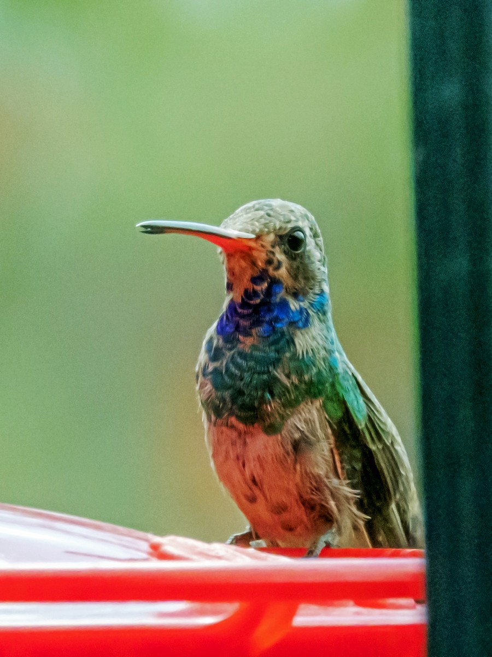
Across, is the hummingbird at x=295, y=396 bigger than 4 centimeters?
nope
